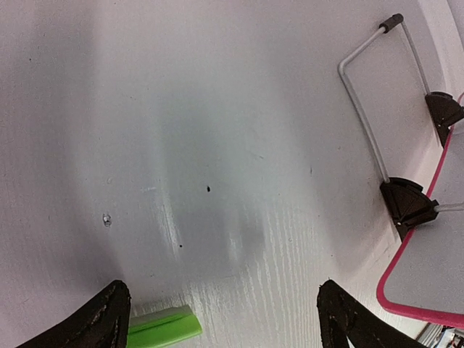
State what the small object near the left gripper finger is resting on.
The small green object is resting on a pale, whitish surface.
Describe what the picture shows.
A gripper's two dark fingers are above a pale surface with a small green object by the left finger, and a pink-edged item with black clips and metal wire handles at the right.
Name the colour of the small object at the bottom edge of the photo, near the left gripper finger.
Green
Before grasping, in my camera's picture, do I need to go up or down to point straight at the spot @ <163, 328>?
Down.
How far left or right should I steer the arm to line up with the spot @ <163, 328>? Measure in centimeters.
Left by 3.0 cm.
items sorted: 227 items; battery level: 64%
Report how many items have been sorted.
227 items
